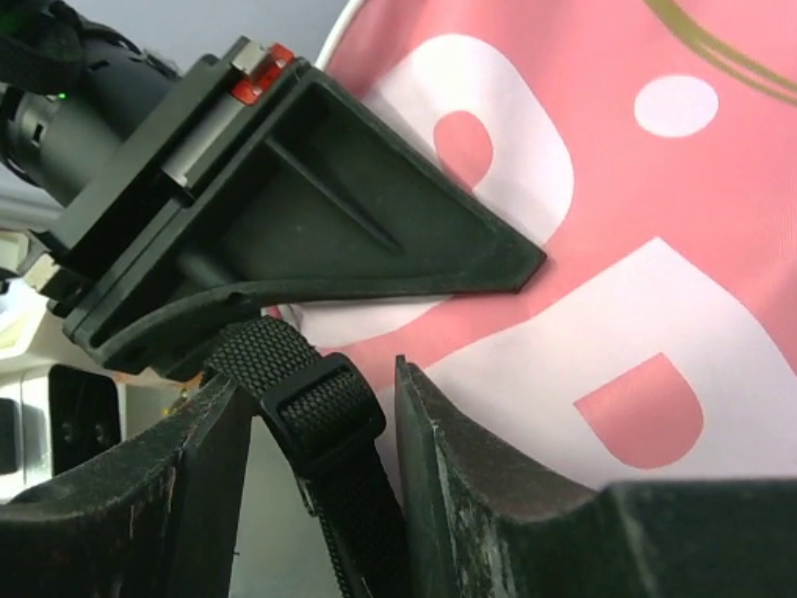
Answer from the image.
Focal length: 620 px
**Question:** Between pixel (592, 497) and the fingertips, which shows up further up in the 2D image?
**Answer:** the fingertips

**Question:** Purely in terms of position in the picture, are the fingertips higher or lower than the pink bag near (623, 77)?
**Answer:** lower

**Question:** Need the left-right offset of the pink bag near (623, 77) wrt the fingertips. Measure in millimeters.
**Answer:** right 82

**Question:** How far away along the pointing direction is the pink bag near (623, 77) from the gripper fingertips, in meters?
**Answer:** 0.070

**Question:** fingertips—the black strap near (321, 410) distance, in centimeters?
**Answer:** 1.0

